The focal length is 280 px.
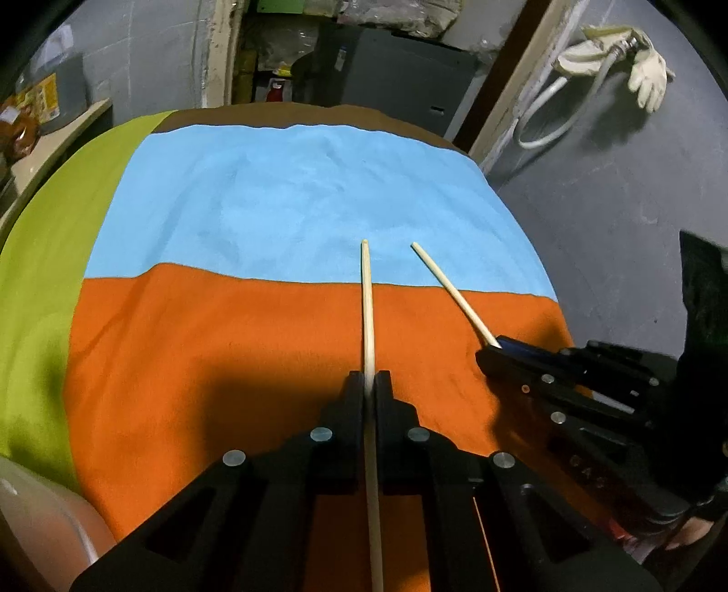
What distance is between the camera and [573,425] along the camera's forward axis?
0.278ft

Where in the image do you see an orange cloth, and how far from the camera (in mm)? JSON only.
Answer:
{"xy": [204, 363], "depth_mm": 105}

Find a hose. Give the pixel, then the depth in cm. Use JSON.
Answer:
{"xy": [550, 137], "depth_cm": 51.9}

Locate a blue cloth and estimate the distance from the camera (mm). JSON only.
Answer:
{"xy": [296, 195], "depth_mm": 162}

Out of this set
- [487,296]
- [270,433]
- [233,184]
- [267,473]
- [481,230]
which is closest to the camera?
[267,473]

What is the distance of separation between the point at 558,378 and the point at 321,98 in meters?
1.215

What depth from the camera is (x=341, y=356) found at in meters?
0.129

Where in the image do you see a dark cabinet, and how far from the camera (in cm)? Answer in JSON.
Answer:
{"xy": [400, 77], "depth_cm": 70.8}

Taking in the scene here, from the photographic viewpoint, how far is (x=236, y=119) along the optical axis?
0.198 meters

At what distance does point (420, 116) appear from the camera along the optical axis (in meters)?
0.887

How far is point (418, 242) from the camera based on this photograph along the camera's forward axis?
17.8 cm

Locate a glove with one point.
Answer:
(651,82)

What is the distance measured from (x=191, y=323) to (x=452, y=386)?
132 millimetres

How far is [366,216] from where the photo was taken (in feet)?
0.572

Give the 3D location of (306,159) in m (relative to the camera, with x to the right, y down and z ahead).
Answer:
(-0.043, -0.109, 0.183)

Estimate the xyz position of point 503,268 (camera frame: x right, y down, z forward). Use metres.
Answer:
(0.104, -0.029, 0.191)

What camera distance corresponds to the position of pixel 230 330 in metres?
0.116

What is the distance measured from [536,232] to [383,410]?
813 millimetres

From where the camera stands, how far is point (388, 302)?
15.1 centimetres

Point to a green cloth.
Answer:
(45,273)

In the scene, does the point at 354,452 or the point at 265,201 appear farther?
the point at 265,201

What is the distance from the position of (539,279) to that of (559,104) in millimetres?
702

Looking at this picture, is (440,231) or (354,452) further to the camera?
(440,231)
